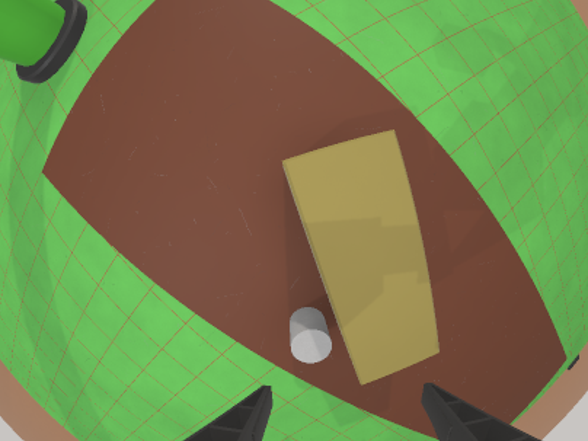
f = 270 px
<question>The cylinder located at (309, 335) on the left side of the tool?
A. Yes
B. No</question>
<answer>A.</answer>
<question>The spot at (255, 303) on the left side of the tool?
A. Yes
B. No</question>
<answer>A.</answer>
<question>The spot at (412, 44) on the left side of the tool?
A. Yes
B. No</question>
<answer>B.</answer>
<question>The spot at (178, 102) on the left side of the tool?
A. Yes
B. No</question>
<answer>A.</answer>
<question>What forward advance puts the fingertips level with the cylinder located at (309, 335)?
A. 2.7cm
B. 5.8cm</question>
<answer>B.</answer>
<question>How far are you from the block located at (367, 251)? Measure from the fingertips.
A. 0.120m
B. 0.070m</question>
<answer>B.</answer>
